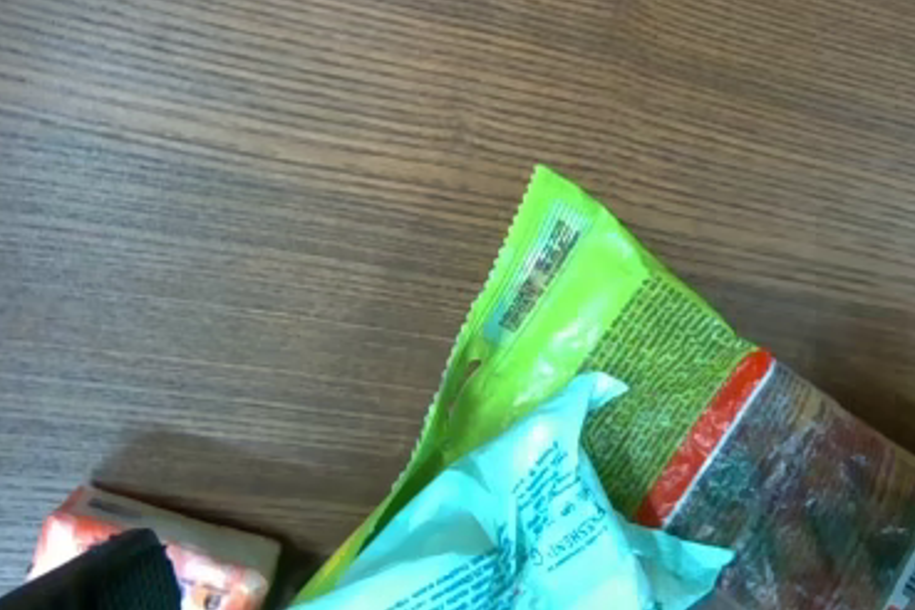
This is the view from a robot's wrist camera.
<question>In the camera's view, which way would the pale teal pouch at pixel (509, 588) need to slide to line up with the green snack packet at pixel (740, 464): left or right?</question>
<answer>Right</answer>
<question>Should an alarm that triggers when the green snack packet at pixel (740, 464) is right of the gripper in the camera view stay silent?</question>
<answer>No</answer>
